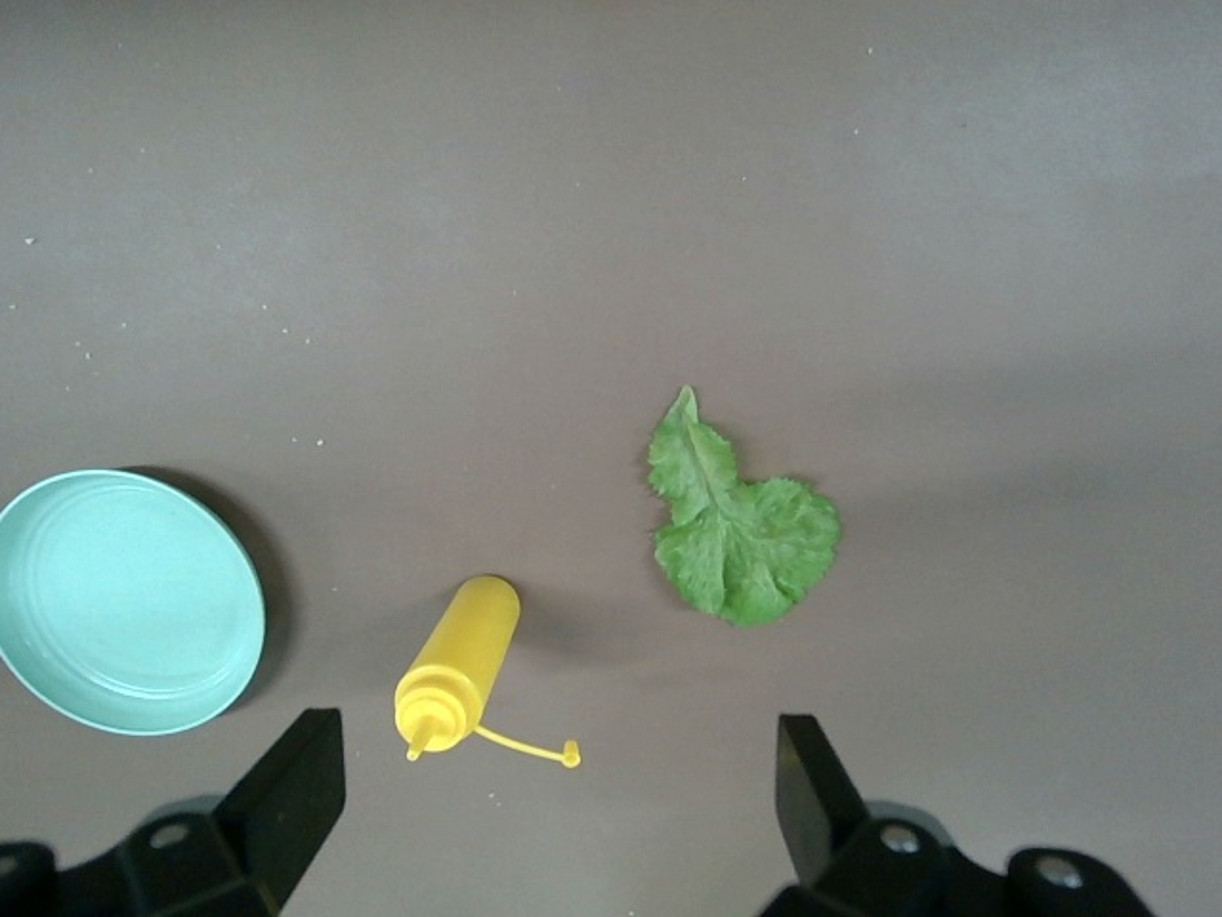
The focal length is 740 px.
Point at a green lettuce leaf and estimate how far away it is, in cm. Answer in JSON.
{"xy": [745, 549], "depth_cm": 50.2}
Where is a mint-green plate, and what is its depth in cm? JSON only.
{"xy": [128, 587], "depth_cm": 52.6}
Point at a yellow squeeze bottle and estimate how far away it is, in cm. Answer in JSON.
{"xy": [443, 692], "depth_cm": 38.4}
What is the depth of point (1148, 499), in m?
0.500
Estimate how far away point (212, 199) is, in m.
0.469
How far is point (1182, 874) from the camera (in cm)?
56.6
